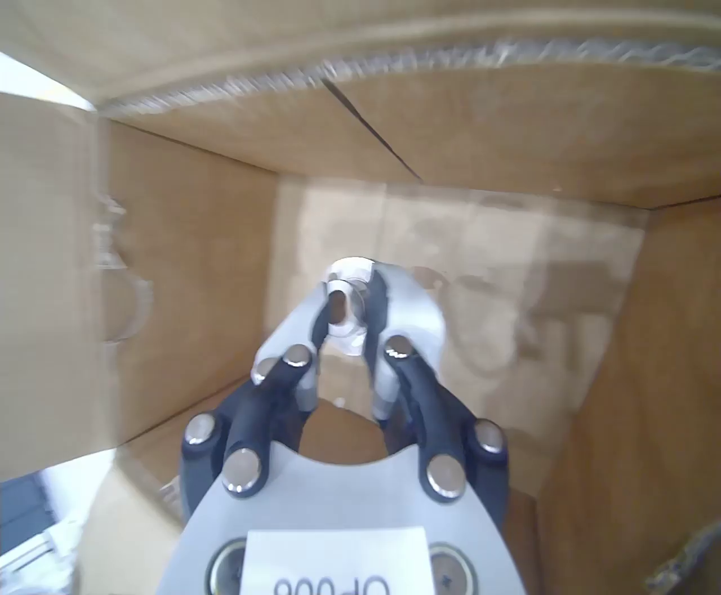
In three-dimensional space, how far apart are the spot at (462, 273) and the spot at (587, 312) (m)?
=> Approximately 0.085 meters.
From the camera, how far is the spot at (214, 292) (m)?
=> 0.233 meters or so.
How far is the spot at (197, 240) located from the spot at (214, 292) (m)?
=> Close to 0.048 meters.
